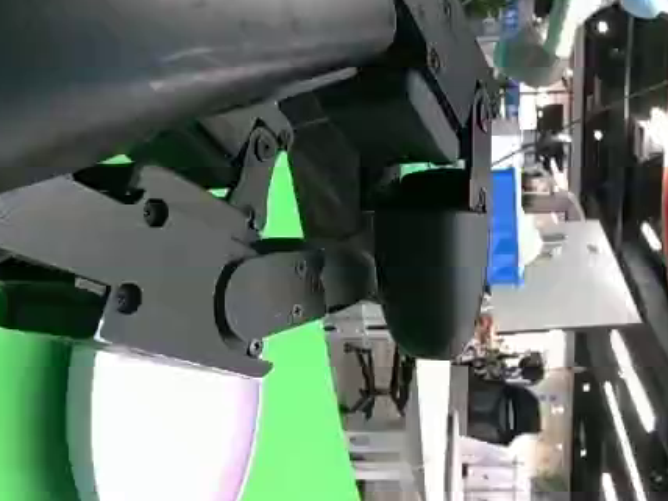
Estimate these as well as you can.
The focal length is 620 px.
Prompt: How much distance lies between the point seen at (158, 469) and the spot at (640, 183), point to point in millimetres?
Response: 6695 millimetres.

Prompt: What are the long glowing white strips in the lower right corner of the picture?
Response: Ceiling lights

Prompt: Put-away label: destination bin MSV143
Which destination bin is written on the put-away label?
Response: The destination bin on the label is MSV143.

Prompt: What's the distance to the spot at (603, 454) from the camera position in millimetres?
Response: 5685 millimetres.

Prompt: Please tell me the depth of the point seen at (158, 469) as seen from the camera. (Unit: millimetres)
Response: 352 millimetres.

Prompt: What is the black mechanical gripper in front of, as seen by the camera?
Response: The gripper is in front of a bright green surface.

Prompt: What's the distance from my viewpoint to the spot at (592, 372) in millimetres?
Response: 5786 millimetres.

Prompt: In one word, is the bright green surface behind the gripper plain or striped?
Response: Plain

